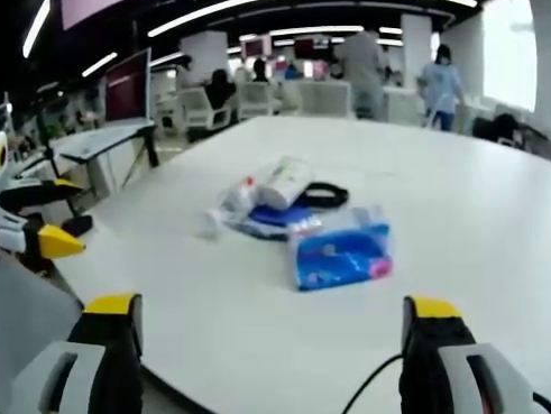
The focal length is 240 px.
The blue tissue pack located at (339, 255) sits 0.30 m from the camera.
The real-world distance between the spot at pixel (207, 152) and the blue tissue pack located at (339, 255) is approximately 0.63 m.
The camera is separated from the spot at pixel (285, 279) by 0.31 m.
Out of the spot at pixel (134, 313) and the spot at pixel (207, 152), the one further from the camera is the spot at pixel (207, 152).
